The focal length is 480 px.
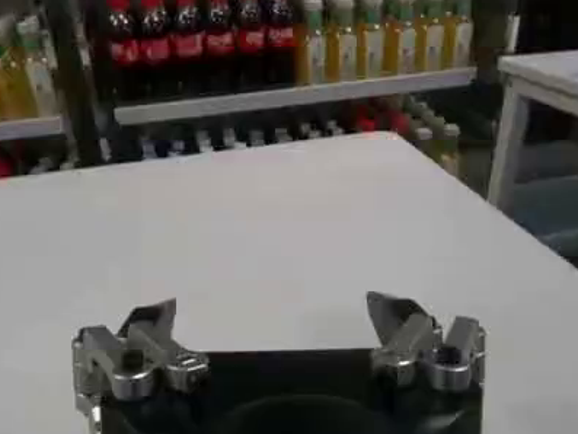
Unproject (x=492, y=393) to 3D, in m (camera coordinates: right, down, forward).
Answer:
(0.124, 0.108, 0.303)

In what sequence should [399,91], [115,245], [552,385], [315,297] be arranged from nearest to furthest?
[552,385]
[315,297]
[115,245]
[399,91]

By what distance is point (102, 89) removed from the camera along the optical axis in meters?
1.004

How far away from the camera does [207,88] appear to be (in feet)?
3.705

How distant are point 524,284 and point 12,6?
1.349 m

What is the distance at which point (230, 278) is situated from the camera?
0.410 m

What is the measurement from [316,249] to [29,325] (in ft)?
0.807

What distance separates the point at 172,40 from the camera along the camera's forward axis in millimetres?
1068

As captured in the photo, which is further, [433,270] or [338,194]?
[338,194]

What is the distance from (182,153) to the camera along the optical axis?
1.256 metres

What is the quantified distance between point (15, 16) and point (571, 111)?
1.222 m

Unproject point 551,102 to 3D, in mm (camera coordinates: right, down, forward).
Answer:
(526, -230, 988)

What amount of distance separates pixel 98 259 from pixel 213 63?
779 mm

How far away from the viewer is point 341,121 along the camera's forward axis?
4.499ft

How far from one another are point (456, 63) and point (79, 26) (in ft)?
2.915

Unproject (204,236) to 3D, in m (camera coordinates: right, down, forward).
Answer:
(-0.083, 0.019, 0.467)

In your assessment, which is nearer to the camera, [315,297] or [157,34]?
[315,297]

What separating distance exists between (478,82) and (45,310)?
45.98 inches

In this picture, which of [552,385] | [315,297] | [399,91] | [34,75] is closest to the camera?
[552,385]

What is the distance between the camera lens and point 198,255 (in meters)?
0.439

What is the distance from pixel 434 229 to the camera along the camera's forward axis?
0.473 m

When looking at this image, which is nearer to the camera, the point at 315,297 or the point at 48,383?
the point at 48,383

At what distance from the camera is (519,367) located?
0.321 meters
